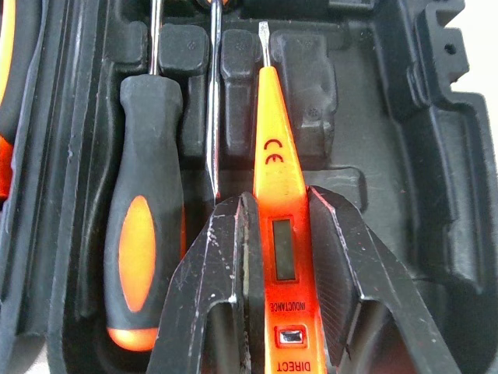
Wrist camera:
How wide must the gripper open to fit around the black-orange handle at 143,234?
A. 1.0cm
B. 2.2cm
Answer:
B. 2.2cm
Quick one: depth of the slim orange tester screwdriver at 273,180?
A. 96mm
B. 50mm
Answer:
A. 96mm
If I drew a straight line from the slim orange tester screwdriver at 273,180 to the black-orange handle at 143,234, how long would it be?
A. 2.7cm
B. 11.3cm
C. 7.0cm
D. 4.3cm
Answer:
D. 4.3cm
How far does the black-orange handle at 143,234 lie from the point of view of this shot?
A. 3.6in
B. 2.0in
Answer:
A. 3.6in
